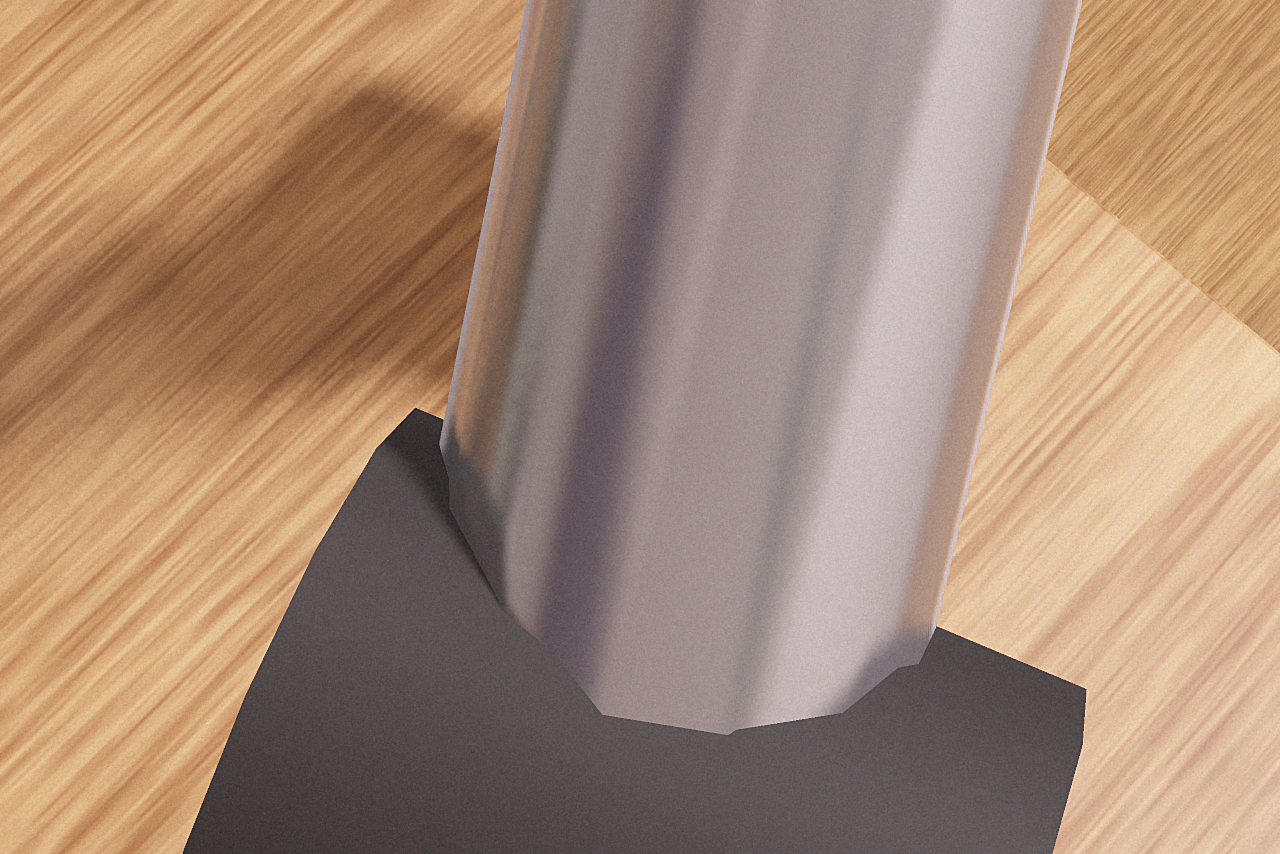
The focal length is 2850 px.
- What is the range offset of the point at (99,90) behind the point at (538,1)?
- The front-to-back separation from the point at (538,1) back to the point at (99,90) is 54.3 cm.
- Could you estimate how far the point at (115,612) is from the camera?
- The point at (115,612) lies at roughly 80.6 cm from the camera.
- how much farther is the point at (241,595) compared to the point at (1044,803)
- The point at (241,595) is more remote from the camera than the point at (1044,803) by 49.8 cm.
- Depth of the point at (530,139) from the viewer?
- The distance between the lens and the point at (530,139) is 31.3 cm.
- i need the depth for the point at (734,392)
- The point at (734,392) has a depth from the camera of 30.2 cm.
